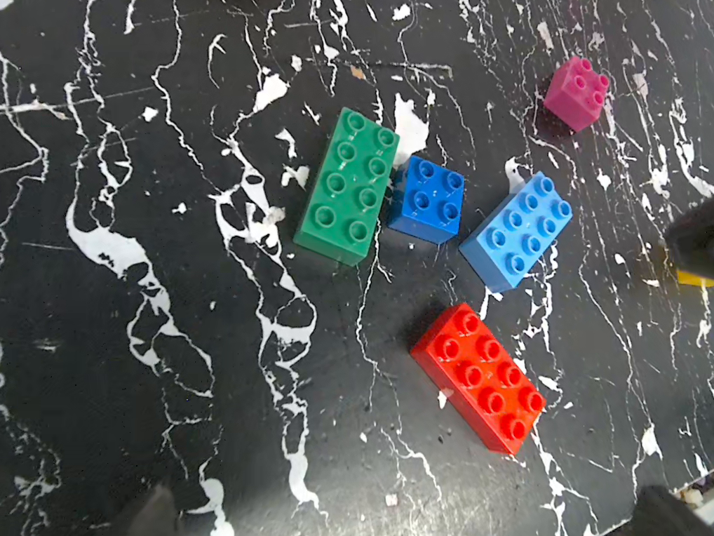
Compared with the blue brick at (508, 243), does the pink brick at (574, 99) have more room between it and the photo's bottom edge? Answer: yes
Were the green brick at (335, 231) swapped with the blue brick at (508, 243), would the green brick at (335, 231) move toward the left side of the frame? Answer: no
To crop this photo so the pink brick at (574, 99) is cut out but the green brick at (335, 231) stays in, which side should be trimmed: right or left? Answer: right
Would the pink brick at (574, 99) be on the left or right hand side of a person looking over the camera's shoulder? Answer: right
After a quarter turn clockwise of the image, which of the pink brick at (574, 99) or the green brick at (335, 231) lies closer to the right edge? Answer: the pink brick
